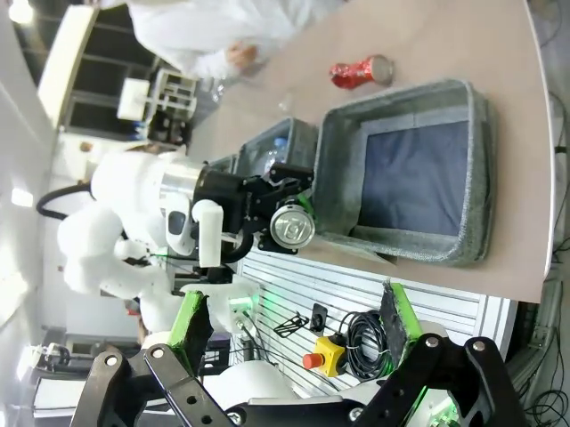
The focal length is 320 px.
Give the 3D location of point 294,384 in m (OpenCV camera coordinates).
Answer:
(0.026, 0.497, 0.898)

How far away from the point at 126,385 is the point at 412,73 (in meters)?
0.56

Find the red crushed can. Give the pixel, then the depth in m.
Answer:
(361, 71), 0.527 m

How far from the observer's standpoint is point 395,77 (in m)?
0.51

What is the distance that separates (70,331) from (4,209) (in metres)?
3.10

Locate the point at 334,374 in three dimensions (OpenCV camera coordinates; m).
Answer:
(0.116, 0.369, 0.711)

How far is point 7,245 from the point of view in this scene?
276.2cm

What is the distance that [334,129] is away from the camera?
55.5 cm

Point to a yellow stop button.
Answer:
[322, 354]

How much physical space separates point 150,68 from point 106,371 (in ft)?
20.35

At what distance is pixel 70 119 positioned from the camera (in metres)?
4.61

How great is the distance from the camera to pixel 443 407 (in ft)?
1.36

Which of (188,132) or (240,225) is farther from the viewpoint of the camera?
(188,132)

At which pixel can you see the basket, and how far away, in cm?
[405,96], 41.2 cm

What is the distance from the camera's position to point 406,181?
18.89 inches

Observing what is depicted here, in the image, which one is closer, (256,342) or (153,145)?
(256,342)

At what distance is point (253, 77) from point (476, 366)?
3.687ft

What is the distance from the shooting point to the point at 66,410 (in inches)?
92.12

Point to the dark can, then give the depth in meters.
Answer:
(292, 227), 0.423 meters

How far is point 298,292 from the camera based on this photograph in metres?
0.94

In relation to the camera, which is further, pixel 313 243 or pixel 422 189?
pixel 313 243
